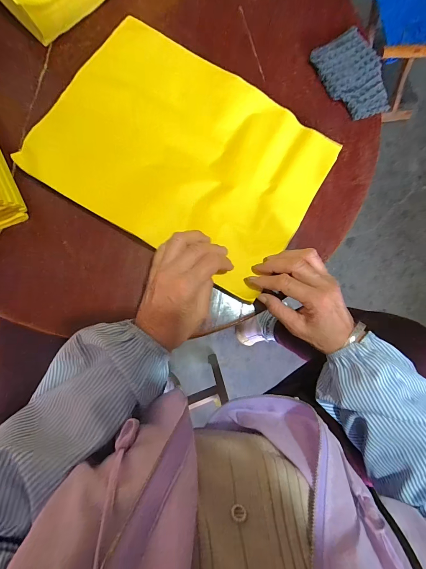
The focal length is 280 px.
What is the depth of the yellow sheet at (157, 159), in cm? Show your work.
Endpoints: (67, 85), (302, 222)
Real size: about 37.1 cm
Size in pixels = sqrt((302 - 67)^2 + (222 - 85)^2) = 272 px
Distance = focal length * real size / size in pixels = 280 * 37.1 / 272 = 38.2 cm
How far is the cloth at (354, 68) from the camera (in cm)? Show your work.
Endpoints: (337, 37), (382, 113)
Real size: about 14.1 cm
Size in pixels = sqrt((382 - 337)^2 + (113 - 37)^2) = 88 px
Distance = focal length * real size / size in pixels = 280 * 14.1 / 88 = 44.9 cm
